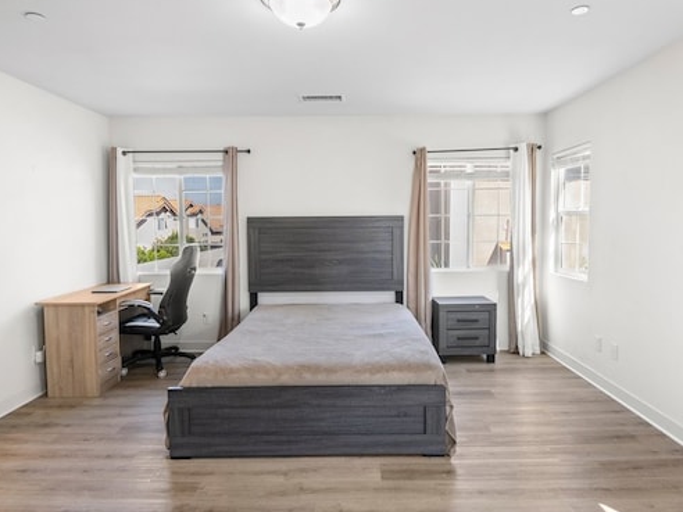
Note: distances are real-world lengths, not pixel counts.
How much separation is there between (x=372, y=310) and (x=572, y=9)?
2728mm

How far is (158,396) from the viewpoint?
3527 millimetres

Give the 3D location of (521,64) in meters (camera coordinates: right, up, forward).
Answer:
(1.26, 1.34, 2.98)

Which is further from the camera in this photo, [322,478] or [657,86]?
[657,86]

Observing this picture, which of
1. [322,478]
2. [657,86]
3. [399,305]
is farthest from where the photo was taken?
[399,305]

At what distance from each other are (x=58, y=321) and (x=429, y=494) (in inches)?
120

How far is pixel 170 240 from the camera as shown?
15.4ft

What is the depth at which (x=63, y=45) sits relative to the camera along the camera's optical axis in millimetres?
2657

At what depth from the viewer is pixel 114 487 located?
7.46 feet

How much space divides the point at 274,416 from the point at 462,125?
11.2 feet

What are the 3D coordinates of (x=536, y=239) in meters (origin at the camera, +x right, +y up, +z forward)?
(2.03, 0.17, 4.44)

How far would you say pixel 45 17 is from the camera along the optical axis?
7.51 ft

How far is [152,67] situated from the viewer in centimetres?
303

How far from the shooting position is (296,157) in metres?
4.49

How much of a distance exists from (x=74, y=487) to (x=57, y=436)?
726 mm

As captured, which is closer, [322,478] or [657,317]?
[322,478]

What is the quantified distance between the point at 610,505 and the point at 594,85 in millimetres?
3055

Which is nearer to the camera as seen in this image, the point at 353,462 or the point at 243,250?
the point at 353,462

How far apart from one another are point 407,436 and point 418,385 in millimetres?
304

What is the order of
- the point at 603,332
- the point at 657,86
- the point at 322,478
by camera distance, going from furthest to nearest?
the point at 603,332 → the point at 657,86 → the point at 322,478

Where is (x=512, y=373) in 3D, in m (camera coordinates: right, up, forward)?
(1.56, -1.07, 3.88)

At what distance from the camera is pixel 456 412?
3109mm

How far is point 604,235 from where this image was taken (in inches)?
135
